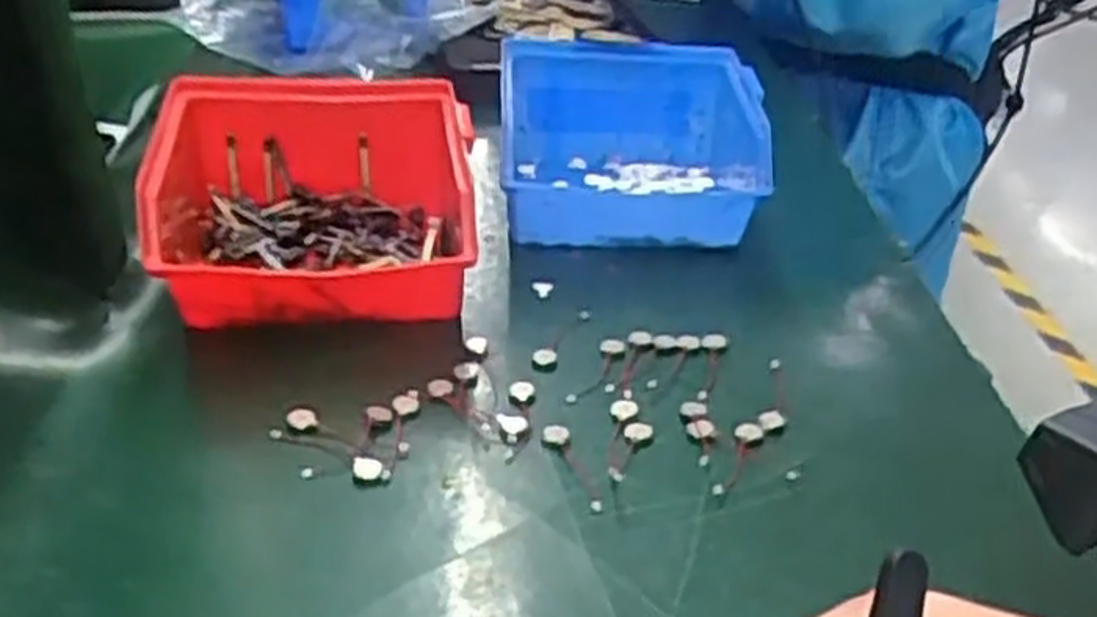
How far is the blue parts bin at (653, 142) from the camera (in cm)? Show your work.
Endpoints: (500, 142), (773, 144)
Physical span ≈ 13.5 cm
Span in the image = sqrt((773 - 500)^2 + (144 - 142)^2) = 273 px
Focal length ≈ 1100 px
Distance = focal length * physical span / span in the image = 1100 * 13.5 / 273 = 54.4 cm
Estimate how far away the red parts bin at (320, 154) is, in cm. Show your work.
Endpoints: (134, 201), (475, 201)
Physical span ≈ 14.2 cm
Span in the image = 475 - 134 = 341 px
Distance = focal length * physical span / span in the image = 1100 * 14.2 / 341 = 45.8 cm
